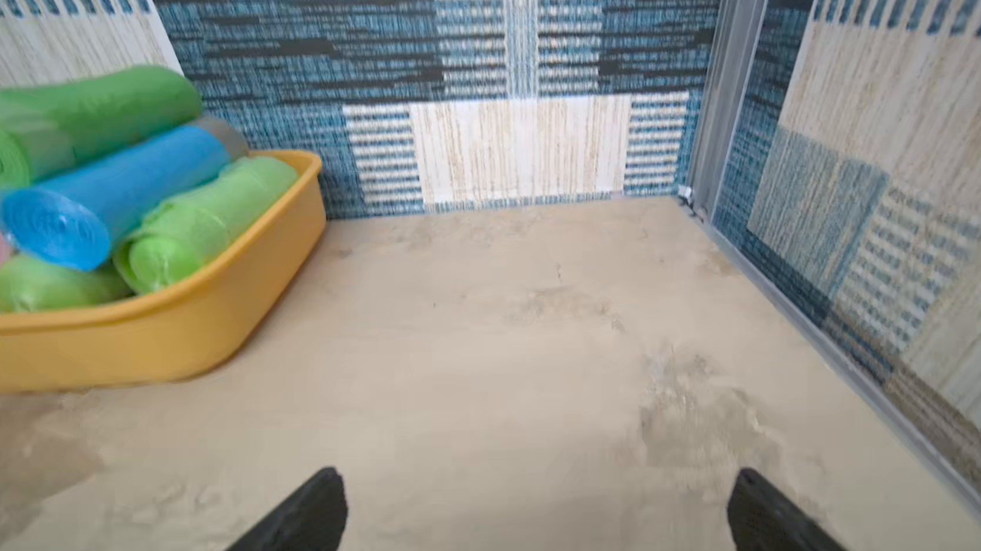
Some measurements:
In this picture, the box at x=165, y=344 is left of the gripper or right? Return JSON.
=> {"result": "left"}
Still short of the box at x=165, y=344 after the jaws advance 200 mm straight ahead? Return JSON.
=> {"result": false}
